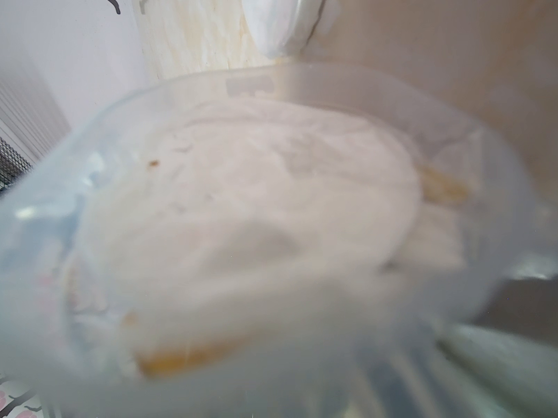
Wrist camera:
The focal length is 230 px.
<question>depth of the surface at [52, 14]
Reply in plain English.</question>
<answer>That's 45.9 cm.</answer>
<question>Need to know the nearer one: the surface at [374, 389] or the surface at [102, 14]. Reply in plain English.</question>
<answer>The surface at [374, 389] is nearer the lens.</answer>
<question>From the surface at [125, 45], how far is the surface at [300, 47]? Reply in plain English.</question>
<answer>~64.5 cm</answer>
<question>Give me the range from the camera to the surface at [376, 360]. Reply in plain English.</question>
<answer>It's roughly 7.0 cm from the lens.</answer>
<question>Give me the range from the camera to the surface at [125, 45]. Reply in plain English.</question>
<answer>Its depth is about 54.7 cm.</answer>
